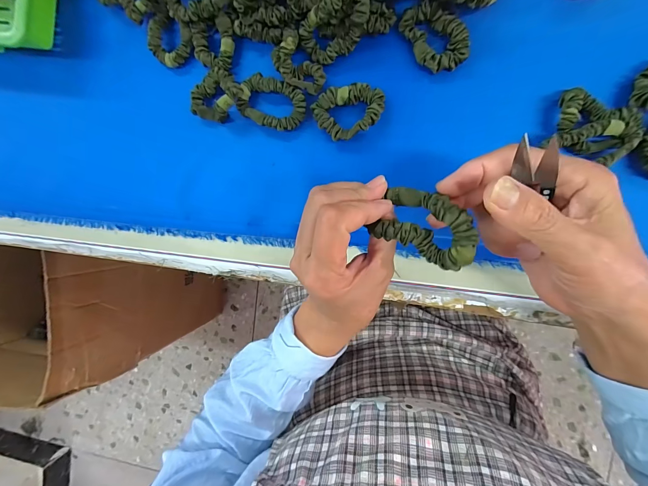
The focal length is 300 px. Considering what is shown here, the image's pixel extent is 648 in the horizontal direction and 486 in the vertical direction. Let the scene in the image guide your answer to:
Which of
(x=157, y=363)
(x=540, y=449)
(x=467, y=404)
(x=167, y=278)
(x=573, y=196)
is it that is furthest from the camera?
(x=157, y=363)

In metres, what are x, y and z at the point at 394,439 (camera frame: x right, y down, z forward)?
(0.053, 0.149, 0.229)

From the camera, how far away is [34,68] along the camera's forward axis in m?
0.36

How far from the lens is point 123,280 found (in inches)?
25.33

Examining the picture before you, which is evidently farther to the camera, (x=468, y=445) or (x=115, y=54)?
(x=115, y=54)

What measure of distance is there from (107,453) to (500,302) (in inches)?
57.17

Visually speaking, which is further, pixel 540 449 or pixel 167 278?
pixel 167 278

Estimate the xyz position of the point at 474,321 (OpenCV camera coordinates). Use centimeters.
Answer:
(20.5, 10.8, 41.4)

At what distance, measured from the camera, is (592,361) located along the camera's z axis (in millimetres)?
234

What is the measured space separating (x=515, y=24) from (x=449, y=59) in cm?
7.2

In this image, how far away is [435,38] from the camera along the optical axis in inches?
11.48

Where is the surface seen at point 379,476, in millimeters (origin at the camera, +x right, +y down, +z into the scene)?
(38, 159, 206)

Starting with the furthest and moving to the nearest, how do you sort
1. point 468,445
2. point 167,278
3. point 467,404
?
1. point 167,278
2. point 467,404
3. point 468,445

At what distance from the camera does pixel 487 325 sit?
0.41 m

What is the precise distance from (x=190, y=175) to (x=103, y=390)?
121.8 centimetres

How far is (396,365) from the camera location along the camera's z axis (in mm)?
367

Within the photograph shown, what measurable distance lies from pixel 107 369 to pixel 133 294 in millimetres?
155

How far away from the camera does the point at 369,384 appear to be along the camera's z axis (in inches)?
13.95

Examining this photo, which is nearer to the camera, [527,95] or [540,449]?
[540,449]

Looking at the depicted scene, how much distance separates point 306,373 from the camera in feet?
0.86

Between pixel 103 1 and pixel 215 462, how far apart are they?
18.57 inches

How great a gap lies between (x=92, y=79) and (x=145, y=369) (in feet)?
3.50

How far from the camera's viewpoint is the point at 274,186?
1.094 feet
